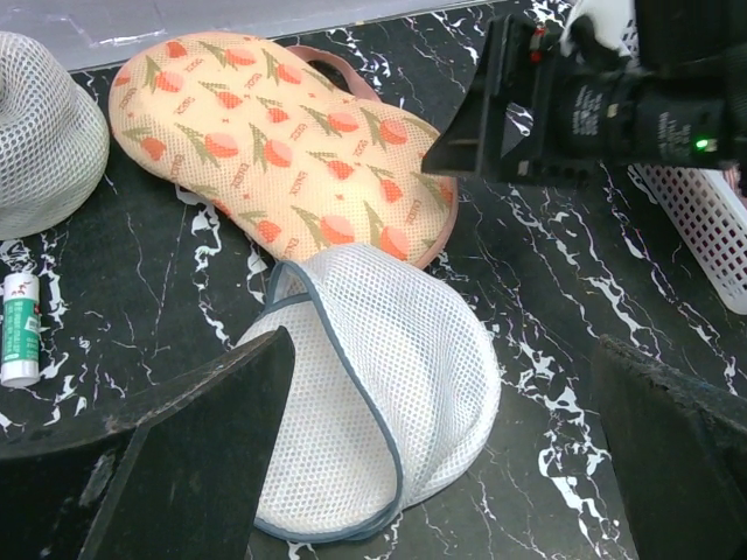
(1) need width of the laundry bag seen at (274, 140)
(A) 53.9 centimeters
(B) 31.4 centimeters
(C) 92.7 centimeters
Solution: (B)
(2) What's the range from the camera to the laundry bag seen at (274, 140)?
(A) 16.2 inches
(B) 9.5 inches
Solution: (A)
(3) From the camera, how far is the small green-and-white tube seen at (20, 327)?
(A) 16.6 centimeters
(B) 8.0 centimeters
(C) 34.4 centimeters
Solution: (C)
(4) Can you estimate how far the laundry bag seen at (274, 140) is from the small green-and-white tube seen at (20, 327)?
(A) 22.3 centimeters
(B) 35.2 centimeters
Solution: (A)
